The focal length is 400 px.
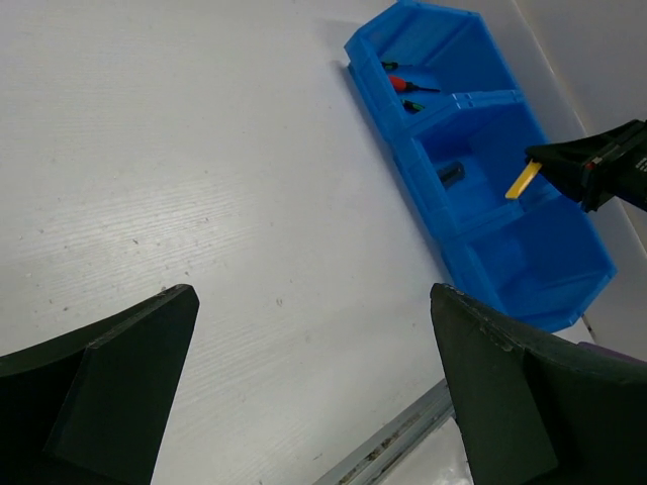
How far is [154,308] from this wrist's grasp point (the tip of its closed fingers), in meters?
0.06

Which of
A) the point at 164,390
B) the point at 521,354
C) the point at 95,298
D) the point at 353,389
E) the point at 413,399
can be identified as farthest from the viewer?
the point at 413,399

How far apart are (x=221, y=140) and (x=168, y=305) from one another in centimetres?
31.8

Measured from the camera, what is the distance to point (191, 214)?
0.37 m

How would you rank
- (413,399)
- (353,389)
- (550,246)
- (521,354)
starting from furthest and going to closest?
(550,246), (413,399), (353,389), (521,354)

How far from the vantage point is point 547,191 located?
53.8 centimetres

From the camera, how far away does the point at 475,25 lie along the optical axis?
616 mm

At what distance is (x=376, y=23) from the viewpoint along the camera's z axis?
0.51m

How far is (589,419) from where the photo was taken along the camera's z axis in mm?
61

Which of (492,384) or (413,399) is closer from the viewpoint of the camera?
(492,384)

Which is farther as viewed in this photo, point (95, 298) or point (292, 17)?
point (292, 17)

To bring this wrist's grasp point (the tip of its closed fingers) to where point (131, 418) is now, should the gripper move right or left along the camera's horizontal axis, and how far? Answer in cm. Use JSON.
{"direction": "left", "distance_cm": 4.5}

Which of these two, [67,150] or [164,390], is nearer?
[164,390]

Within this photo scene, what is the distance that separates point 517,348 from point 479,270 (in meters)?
0.43

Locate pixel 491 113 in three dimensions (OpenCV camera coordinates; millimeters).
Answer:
(243, -198, 578)

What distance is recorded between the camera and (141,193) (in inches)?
13.61

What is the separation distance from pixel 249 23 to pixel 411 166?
0.891ft

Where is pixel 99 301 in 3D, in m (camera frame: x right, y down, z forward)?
(-0.174, 0.041, 0.301)

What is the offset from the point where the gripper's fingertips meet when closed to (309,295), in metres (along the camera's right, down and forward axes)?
(-0.011, 0.032, 0.257)

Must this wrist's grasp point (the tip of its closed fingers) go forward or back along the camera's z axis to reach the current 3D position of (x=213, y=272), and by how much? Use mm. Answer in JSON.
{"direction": "forward", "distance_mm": 210}

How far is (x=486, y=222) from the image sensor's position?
478mm

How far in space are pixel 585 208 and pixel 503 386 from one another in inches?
18.98

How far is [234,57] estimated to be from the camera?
1.499 feet

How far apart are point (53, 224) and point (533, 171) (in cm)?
50.8

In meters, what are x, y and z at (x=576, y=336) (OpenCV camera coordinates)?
(0.424, 0.150, 0.663)

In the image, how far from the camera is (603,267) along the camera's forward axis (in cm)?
58.3

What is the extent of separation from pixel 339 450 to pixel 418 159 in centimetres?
35.1
